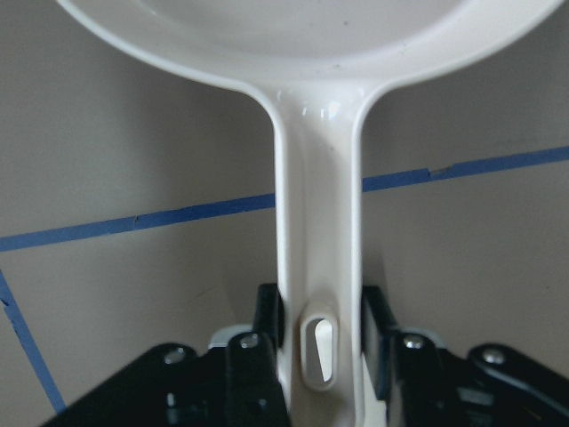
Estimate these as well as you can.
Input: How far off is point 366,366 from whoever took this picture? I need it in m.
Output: about 0.138 meters
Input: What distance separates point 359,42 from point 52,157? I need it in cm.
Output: about 18.4 centimeters
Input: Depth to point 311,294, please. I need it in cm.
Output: about 15.9 centimeters
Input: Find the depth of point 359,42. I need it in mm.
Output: about 184 millimeters
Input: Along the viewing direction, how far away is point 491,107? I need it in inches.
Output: about 10.1 inches
